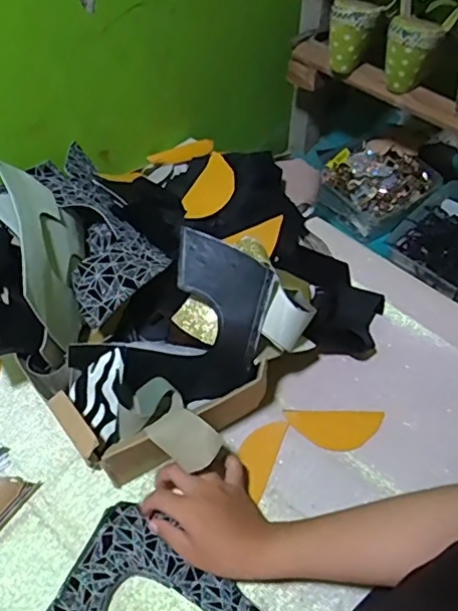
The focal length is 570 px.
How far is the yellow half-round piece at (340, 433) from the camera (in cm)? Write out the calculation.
Edges: (285, 416), (384, 417)
Real size ~ 11.0 cm
Size in pixels = sqrt((384 - 285)**2 + (417 - 416)**2) = 99 px
Distance from the camera = focal length * real size / size in pixels = 570 * 11.0 / 99 = 63.3 cm
